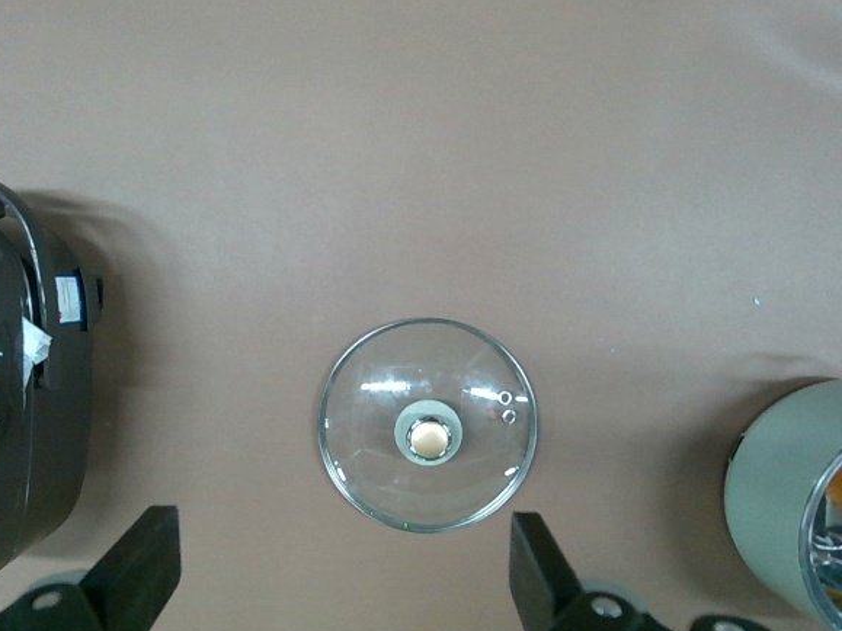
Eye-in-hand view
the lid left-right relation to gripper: right
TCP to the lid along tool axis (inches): 16
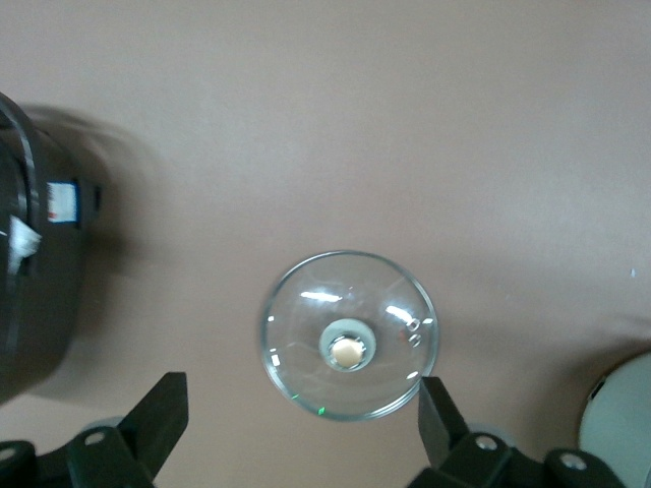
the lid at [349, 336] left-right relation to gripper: right
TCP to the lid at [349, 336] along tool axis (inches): 13
